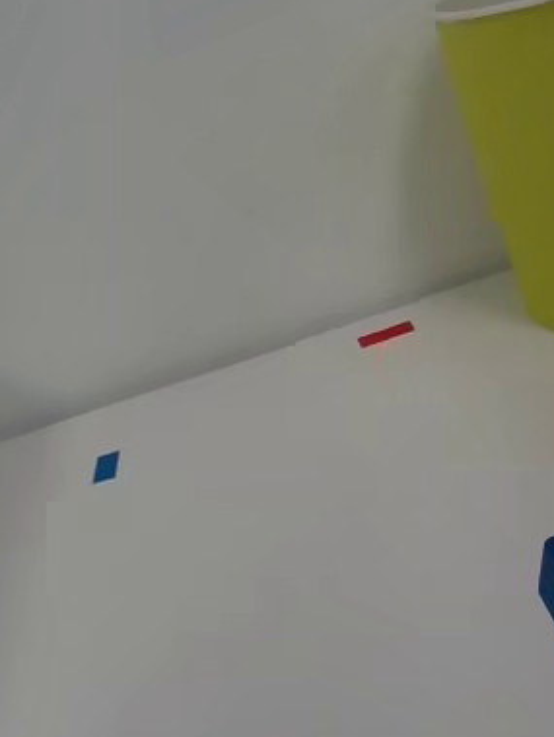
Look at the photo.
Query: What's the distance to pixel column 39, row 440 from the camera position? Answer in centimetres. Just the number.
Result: 67.6
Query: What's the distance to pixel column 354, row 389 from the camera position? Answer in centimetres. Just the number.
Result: 57.7
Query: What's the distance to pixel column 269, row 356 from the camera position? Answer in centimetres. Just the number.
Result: 67.3
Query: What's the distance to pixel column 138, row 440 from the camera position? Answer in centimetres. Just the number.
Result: 62.0
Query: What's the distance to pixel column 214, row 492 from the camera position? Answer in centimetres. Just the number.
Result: 51.8
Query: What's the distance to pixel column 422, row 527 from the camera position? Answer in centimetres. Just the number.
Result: 42.6
